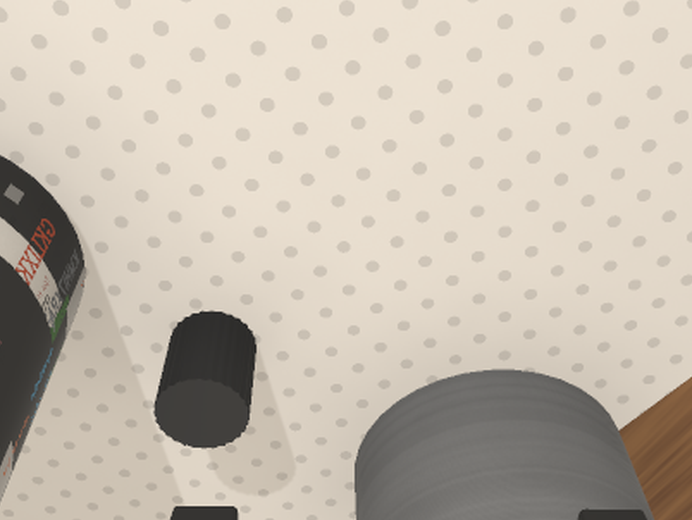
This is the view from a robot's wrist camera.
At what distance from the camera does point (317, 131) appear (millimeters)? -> Around 213 millimeters.
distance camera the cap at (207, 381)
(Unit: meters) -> I'd estimate 0.220 meters.
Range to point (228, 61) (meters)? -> Point (228, 61) sits about 0.202 meters away.
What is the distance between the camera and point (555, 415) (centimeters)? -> Point (555, 415) sits about 24.5 centimeters away.
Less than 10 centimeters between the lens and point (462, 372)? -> No
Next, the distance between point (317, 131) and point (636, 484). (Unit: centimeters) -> approx 13.4 centimeters
